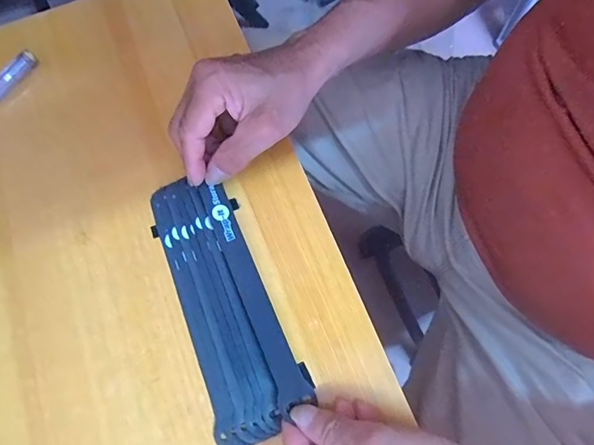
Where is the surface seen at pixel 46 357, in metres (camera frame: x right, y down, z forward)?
(-0.183, 0.099, 0.291)

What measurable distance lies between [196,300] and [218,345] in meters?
0.038

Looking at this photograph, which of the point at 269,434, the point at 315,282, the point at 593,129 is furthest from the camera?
the point at 315,282

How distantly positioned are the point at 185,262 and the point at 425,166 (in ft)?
0.858

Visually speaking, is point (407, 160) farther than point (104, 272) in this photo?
Yes

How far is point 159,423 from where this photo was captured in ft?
0.917

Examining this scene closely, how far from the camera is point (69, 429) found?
27.8cm

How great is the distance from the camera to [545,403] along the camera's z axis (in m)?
0.328

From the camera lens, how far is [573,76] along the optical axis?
250 mm

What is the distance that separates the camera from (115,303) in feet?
0.994

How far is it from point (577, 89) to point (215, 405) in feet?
1.006

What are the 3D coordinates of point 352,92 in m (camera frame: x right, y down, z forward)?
(0.055, -0.129, 0.405)

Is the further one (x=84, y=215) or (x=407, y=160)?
(x=407, y=160)

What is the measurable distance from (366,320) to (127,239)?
19.7 centimetres

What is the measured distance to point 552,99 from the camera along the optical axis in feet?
0.865

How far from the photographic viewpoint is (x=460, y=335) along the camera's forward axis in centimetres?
40.6

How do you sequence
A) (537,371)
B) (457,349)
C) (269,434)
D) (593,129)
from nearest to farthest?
(593,129), (269,434), (537,371), (457,349)

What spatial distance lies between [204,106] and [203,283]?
0.129 metres

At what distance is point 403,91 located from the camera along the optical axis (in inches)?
16.17

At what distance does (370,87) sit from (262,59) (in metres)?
0.154

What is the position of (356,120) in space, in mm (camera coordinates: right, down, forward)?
(60, -103, 415)

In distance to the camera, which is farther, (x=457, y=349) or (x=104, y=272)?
(x=457, y=349)

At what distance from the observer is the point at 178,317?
300 mm
